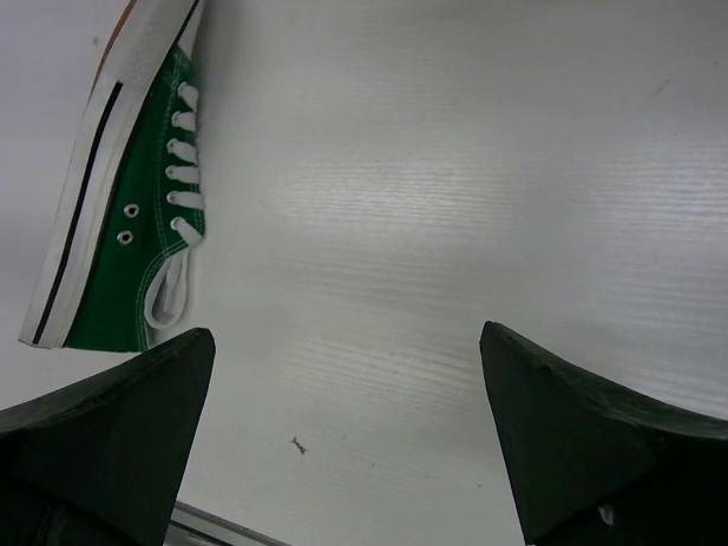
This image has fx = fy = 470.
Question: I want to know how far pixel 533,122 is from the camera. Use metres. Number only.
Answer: 0.236

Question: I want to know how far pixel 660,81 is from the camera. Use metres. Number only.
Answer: 0.214

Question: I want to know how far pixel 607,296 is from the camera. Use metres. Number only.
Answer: 0.226

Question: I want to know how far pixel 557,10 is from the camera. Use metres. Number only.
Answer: 0.229

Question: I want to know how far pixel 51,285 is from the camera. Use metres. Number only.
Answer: 0.267

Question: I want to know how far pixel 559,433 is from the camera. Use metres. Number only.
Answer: 0.091

